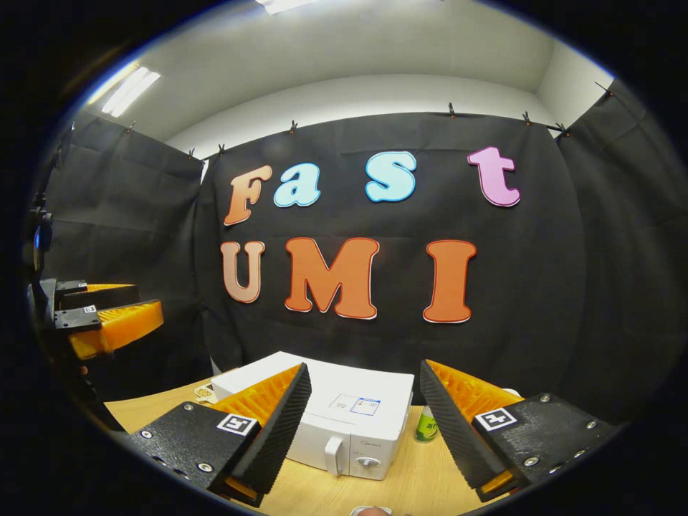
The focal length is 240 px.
Looking at this photo, what's the depth of the surface at (529, 317)? Roughly is fine.
Answer:
51 centimetres.
Guess how far the surface at (200, 189) is from the lens. Roughly is fine.
Answer:
103 centimetres.
Camera-to-surface at (367, 289) range? Roughly is fine.
Answer:
70 centimetres.
For this image, determine the depth of the surface at (264, 221). Roughly is fine.
Answer:
87 centimetres.
Which object lies further away from the lens, the surface at (411, 246) or the surface at (314, 115)?
Answer:
The surface at (314, 115).
Find out if the surface at (233, 183) is farther than 200 centimetres from the camera
Answer:
No.
Compute the norm of the vector from the surface at (200, 189) to the surface at (264, 221). Roughly is fine.
Answer:
58 centimetres.
